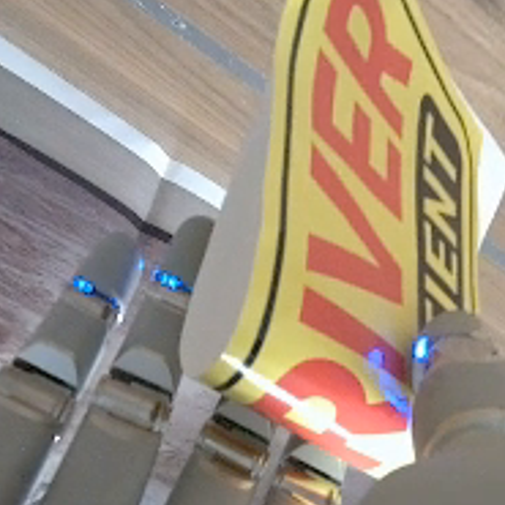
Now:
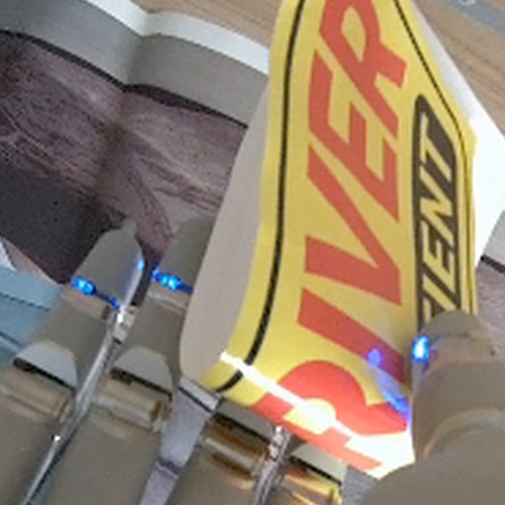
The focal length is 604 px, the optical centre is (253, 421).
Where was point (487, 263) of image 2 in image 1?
hidden
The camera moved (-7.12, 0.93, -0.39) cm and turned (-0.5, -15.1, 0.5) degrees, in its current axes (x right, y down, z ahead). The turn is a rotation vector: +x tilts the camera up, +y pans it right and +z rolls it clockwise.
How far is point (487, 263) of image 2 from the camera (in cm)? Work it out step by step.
Match in image 1: hidden, so can't triangulate
Depth ≈ 52.3 cm
